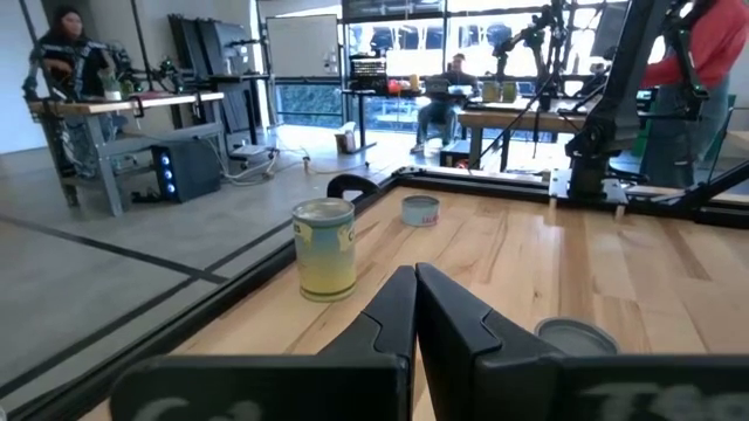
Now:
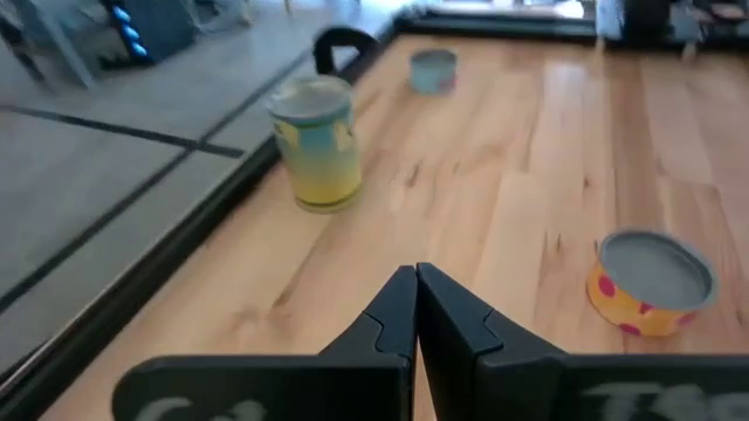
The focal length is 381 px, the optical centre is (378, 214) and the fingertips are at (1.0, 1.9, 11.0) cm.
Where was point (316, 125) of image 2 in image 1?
[326, 227]
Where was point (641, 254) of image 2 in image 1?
[569, 335]
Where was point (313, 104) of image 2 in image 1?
[325, 214]
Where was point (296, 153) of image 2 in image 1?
[308, 247]
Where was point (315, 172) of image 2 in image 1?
[320, 264]
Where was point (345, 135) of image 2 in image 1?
[347, 239]
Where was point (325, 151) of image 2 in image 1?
[331, 248]
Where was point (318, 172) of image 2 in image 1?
[323, 265]
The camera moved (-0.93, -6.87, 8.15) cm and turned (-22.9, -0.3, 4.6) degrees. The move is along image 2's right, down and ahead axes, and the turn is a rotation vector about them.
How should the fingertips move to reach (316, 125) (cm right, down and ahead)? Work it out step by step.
Same point in image 1: (326, 227)
Lens distortion: small
With the camera's turn undone = (326, 227) rotated by (22.9, 0.3, -4.6) degrees = (319, 73)
Parallax in y = 73 − 125 = -52 px
Pixels from centre = 73 − 214 = -141 px
Depth = (focal length × move down − pixels from centre × move ahead) ÷ parallax = (381 × (-6.87) − (-141) × 8.15) ÷ (-52) = (-2617.47 − (-1149.15)) ÷ (-52) = -1468.32 ÷ (-52) = 28.2 cm
Right of the camera = (x − centre x) × depth ÷ focal length = (316 − 378) × 28.2 ÷ 381 = -4.6 cm
Down from the camera = (y − centre y) × depth ÷ focal length = (125 − 214) × 28.2 ÷ 381 = -6.6 cm
Offset = (right, down, depth) − fingertips = (-4.6, -6.6, 28.2) − (1.0, 1.9, 11.0) = (-5.6, -8.5, 17.2) cm
If I closed now, would that point be between the fingertips? no
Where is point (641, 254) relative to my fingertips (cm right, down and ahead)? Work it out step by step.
Same point in image 1: (569, 335)
Lens distortion: small
With the camera's turn undone = (569, 335) rotated by (22.9, 0.3, -4.6) degrees = (567, 164)
Parallax in y = 164 − 254 = -90 px
Pixels from centre = 164 − 214 = -50 px
Depth = (focal length × move down − pixels from centre × move ahead) ÷ parallax = (381 × (-6.87) − (-50) × 8.15) ÷ (-90) = (-2617.47 − (-407.5)) ÷ (-90) = -2209.97 ÷ (-90) = 24.6 cm
Right of the camera ≈ 17.2 cm
Down from the camera ≈ 2.6 cm
Offset = (right, down, depth) − fingertips = (17.2, 2.6, 24.6) − (1.0, 1.9, 11.0) = (16.2, 0.7, 13.6) cm
If I closed now, would that point be between the fingertips? no
